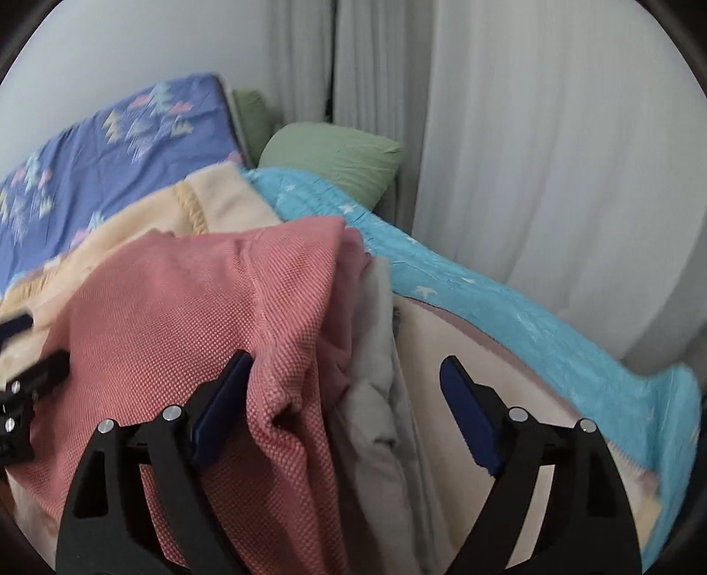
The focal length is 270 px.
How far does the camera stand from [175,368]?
0.092 metres

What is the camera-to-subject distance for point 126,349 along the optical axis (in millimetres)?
92

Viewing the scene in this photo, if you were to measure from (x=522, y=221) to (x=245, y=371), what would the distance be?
643 millimetres

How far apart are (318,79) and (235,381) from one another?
1062 millimetres

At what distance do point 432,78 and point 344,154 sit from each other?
0.328 meters

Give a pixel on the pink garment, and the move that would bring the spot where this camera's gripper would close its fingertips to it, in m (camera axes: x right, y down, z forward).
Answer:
(177, 301), offset (-0.090, -0.029, -0.012)

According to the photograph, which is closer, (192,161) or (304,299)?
(304,299)

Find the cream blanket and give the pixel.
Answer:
(442,327)

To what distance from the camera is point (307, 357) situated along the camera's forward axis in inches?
3.68

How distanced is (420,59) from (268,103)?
32.41 inches

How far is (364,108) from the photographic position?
0.701 meters

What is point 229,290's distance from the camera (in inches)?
4.92

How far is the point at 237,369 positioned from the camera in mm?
88

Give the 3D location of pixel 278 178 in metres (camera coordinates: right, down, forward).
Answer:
(-0.160, -0.238, 0.546)

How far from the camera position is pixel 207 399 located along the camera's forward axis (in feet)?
0.228

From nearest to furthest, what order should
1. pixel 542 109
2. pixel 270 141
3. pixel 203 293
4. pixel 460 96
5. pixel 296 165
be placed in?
1. pixel 203 293
2. pixel 542 109
3. pixel 460 96
4. pixel 296 165
5. pixel 270 141

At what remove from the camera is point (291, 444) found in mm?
75

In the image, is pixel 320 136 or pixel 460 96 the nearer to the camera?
pixel 460 96

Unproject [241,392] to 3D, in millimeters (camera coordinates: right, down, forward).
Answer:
(-39, 38, 86)

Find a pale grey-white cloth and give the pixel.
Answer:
[376,389]
